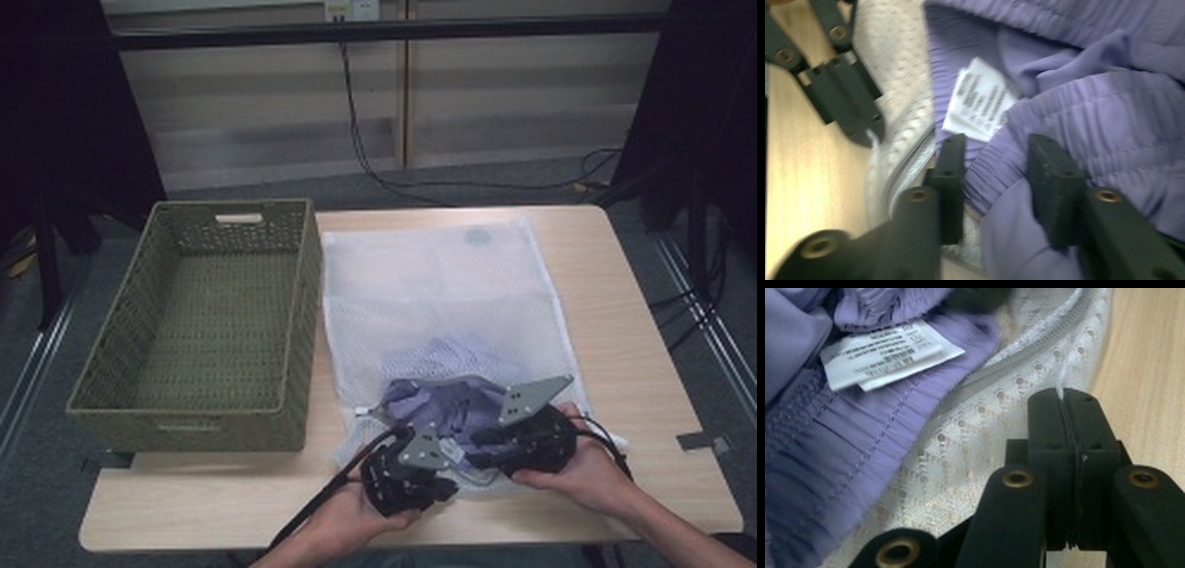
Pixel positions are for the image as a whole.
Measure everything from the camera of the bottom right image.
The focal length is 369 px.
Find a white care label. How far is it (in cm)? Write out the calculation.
Location: (889, 353)
Opposite edges: (826, 372), (947, 339)
Size in pixels = √((947 − 826)² + (372 − 339)²) = 125 px
Physical size ≈ 3.2 cm
Distance from the camera = focal length × physical size ÷ size in pixels = 369 × 3.2 ÷ 125 = 9.4 cm
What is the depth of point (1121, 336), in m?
0.134
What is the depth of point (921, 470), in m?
0.094
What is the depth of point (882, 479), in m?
0.089
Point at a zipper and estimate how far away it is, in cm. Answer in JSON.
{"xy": [1040, 342], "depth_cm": 10.7}
